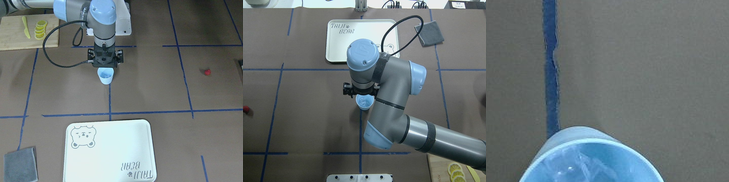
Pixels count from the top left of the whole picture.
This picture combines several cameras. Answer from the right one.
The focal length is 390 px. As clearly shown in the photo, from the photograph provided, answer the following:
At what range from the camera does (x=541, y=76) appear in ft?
0.861

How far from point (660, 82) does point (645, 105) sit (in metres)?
0.019

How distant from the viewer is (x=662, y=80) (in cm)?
27.4

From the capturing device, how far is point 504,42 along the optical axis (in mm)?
257

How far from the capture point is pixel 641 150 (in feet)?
0.909

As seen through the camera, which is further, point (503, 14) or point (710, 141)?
point (710, 141)

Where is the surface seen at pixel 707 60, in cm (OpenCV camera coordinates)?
(6.7, -2.1, 27.6)

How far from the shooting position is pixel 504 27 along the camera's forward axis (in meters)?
0.255

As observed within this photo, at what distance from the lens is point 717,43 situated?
0.904 ft

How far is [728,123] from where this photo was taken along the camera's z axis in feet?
0.928

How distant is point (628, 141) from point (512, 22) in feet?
0.374

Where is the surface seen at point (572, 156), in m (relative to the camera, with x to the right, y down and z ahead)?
(-0.024, 0.044, 0.267)

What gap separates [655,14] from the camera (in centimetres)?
26.8

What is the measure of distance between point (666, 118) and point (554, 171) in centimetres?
8.4

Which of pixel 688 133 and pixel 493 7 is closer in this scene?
pixel 493 7

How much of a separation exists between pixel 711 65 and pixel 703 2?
43 millimetres
